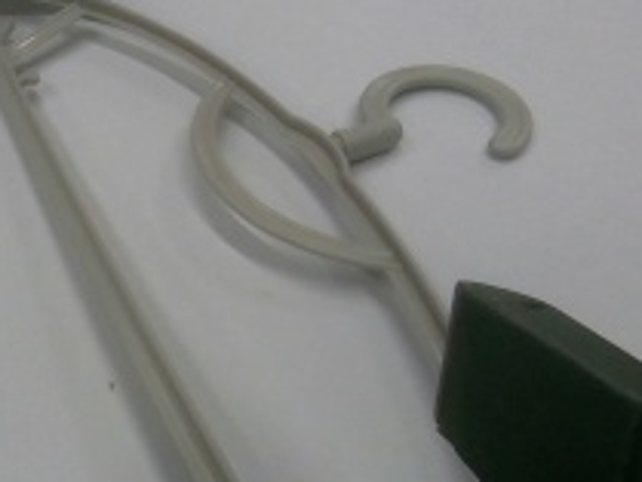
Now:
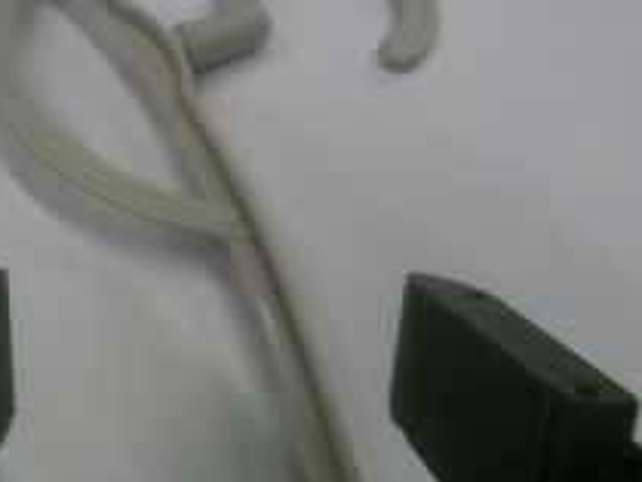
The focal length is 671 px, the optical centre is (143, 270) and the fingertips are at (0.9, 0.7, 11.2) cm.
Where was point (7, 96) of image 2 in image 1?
[216, 179]
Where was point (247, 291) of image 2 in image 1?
[404, 307]
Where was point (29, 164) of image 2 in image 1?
[231, 224]
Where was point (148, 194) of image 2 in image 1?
[324, 240]
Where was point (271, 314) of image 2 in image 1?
[426, 322]
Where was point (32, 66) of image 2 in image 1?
[227, 161]
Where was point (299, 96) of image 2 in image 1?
[428, 178]
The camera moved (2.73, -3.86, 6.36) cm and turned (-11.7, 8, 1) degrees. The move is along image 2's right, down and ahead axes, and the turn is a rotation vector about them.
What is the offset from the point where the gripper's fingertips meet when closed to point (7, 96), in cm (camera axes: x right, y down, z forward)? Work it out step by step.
In image 1: (216, 179)
Lens distortion: small
Without the rotation = (216, 179) rotated by (11.7, -8, -1) degrees = (120, 34)
Shift in x = 120 − 7 = 113 px
Pixels from centre = 120 − 143 = -23 px
Depth = (focal length × move right − pixels from centre × move ahead) / shift = (671 × 2.73 − (-23) × 6.36) / 113 = (1831.83 − (-146.28)) / 113 = 1978.11 / 113 = 17.5 cm
Right of the camera = (x − centre x) × depth / focal length = (7 − 143) × 17.5 / 671 = -3.5 cm
Down from the camera = (y − centre y) × depth / focal length = (96 − 270) × 17.5 / 671 = -4.5 cm
Offset = (right, down, depth) − fingertips = (-3.5, -4.5, 17.5) − (0.9, 0.7, 11.2) = (-4.4, -5.2, 6.3) cm
Between the fingers? no
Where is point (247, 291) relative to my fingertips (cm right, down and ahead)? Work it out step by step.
In image 1: (404, 307)
Lens distortion: small
Without the rotation = (404, 307) rotated by (11.7, -8, -1) degrees = (302, 167)
Shift in y = 167 − 291 = -124 px
Pixels from centre = 167 − 270 = -103 px
Depth = (focal length × move down − pixels from centre × move ahead) / shift = (671 × (-3.86) − (-103) × 6.36) / (-124) = (-2590.06 − (-655.08)) / (-124) = -1934.98 / (-124) = 15.6 cm
Right of the camera = (x − centre x) × depth / focal length = (247 − 143) × 15.6 / 671 = 2.4 cm
Down from the camera = (y − centre y) × depth / focal length = (291 − 270) × 15.6 / 671 = 0.5 cm
Offset = (right, down, depth) − fingertips = (2.4, 0.5, 15.6) − (0.9, 0.7, 11.2) = (1.5, -0.2, 4.4) cm
Between the fingers? no
